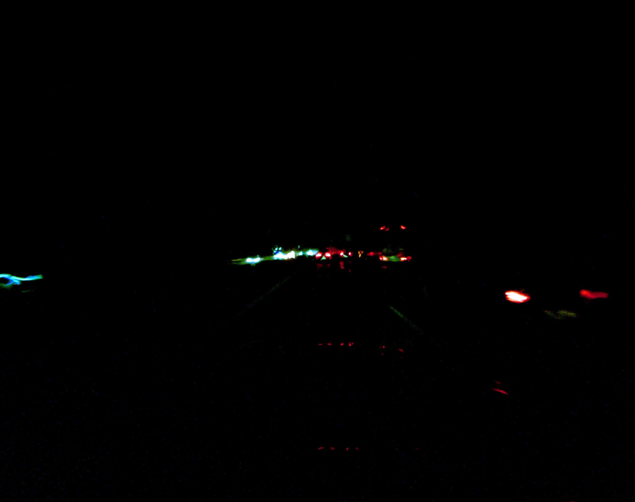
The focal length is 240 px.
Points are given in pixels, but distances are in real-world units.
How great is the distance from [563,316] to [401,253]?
74.6 ft

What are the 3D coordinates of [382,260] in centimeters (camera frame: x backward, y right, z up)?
(-2508, 636, -113)

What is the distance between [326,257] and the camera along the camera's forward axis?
29848 mm

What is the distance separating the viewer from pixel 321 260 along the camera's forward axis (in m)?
29.9

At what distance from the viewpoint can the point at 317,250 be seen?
30.2 metres

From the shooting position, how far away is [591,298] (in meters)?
2.86

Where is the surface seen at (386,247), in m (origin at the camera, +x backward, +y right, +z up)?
(-24.97, 6.75, 0.26)

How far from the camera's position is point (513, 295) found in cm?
364

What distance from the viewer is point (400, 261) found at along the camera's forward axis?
25.0 meters

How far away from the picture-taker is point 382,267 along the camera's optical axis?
25.0 m

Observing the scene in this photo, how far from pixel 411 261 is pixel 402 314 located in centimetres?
2043

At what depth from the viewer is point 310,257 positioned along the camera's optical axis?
2991cm

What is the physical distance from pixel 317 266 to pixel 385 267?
8812 mm

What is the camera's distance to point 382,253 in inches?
992

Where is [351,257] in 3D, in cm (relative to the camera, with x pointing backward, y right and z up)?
(-3955, 498, -135)
